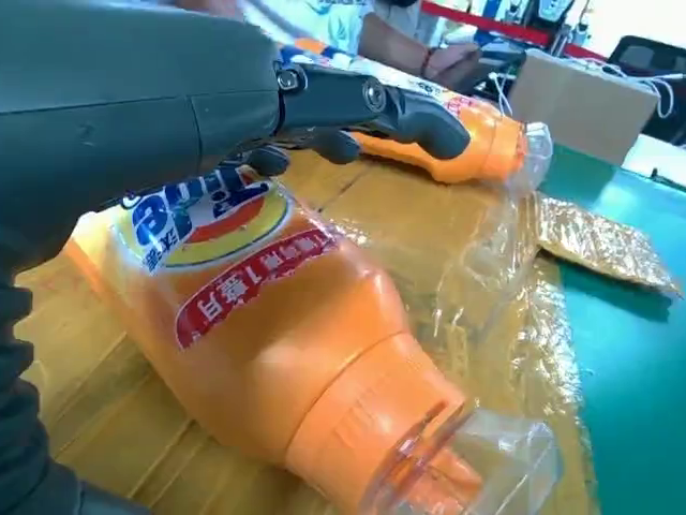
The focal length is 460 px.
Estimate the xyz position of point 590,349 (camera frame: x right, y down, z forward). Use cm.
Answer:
(13.2, 4.9, 24.3)

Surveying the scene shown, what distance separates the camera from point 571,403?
20.8 centimetres

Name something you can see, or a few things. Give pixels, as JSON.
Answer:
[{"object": "bottle", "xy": [258, 322]}]

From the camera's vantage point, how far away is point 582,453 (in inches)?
7.30

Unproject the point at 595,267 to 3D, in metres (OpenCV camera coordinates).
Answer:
(0.170, 0.007, 0.308)

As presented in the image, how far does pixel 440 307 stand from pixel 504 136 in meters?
0.191

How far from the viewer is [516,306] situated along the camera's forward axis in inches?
10.19

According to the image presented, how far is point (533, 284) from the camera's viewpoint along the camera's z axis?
28.0 cm

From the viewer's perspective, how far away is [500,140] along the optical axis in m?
0.366

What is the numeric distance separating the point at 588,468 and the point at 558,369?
53 millimetres

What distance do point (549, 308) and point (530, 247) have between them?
6.6 cm

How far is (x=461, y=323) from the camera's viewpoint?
0.236m

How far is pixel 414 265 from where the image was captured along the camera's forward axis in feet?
0.889

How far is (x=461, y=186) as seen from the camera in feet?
1.240
